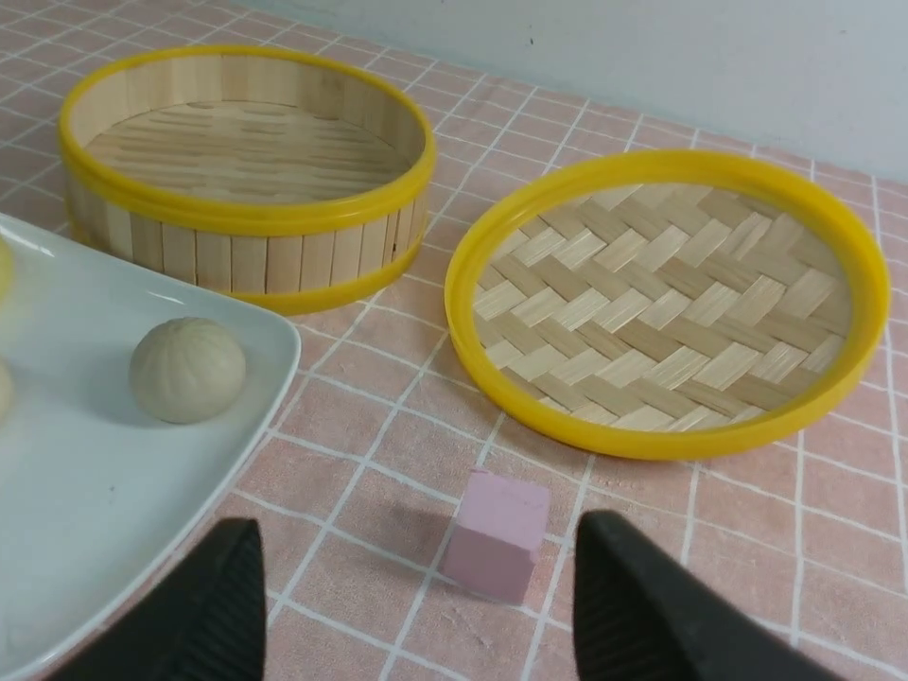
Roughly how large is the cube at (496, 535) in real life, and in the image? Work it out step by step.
Actual span ≈ 4.8 cm
Opposite edges: (480, 594), (513, 480)
Span in pixels = √((513 − 480)² + (594 − 480)²) = 119 px
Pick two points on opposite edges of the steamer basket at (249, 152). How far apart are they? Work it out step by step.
Actual span ≈ 22.3 cm
Opposite edges: (64, 106), (424, 226)
Span in pixels = √((424 − 64)² + (226 − 106)²) = 379 px
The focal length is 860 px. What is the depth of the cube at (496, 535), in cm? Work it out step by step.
Distance from the camera = focal length × actual span / span in pixels = 860 × 4.8 / 119 = 34.7 cm
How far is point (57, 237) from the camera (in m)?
0.471
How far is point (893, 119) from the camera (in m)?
0.684
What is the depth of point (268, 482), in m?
0.384
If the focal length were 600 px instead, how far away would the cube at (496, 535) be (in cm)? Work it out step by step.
Distance from the camera = focal length × actual span / span in pixels = 600 × 4.8 / 119 = 24.2 cm
